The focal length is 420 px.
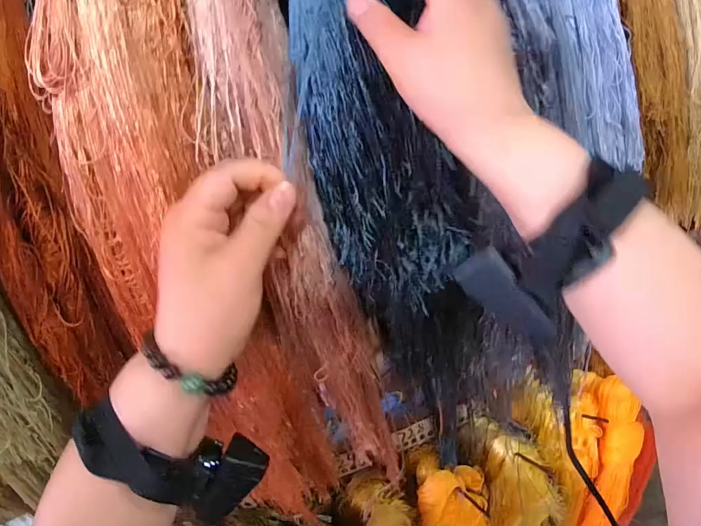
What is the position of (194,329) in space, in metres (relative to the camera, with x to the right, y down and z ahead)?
(-0.083, 0.036, 0.212)

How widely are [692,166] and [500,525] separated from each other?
2.046ft

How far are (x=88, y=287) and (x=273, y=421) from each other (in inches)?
8.26

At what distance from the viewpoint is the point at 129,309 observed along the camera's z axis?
0.293 m

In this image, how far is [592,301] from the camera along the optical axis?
0.670 feet

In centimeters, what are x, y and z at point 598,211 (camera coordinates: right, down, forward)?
(12.0, -2.5, 17.9)

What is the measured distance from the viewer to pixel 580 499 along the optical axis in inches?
23.18

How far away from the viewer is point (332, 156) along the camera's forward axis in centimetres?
27.5

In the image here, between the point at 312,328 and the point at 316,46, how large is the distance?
0.723 feet

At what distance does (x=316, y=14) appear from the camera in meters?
0.235

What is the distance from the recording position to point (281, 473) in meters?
0.407

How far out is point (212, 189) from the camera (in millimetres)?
215

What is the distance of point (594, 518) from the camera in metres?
0.620

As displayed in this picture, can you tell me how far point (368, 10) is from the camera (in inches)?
8.49

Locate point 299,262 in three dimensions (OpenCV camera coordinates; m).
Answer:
(-0.039, -0.001, 0.322)
